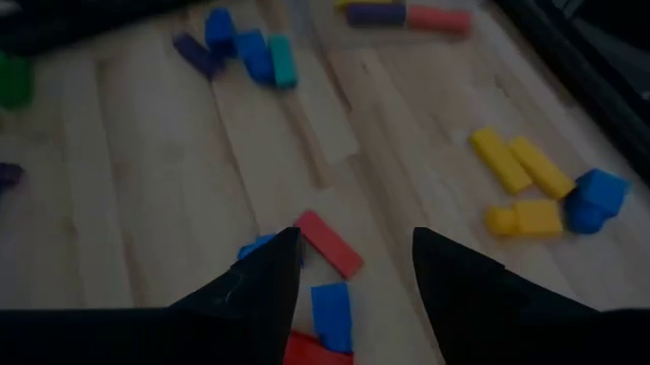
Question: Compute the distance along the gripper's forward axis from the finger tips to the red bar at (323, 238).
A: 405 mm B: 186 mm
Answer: B

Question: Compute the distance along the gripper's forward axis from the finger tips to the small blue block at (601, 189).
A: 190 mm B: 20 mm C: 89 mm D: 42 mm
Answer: A

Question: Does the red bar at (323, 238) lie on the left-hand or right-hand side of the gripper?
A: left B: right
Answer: A

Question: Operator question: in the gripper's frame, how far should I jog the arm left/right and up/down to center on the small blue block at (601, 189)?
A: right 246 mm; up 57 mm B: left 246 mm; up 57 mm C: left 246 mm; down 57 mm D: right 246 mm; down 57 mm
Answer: D

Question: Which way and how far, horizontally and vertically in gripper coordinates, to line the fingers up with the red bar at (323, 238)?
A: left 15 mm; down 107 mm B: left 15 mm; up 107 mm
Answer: A

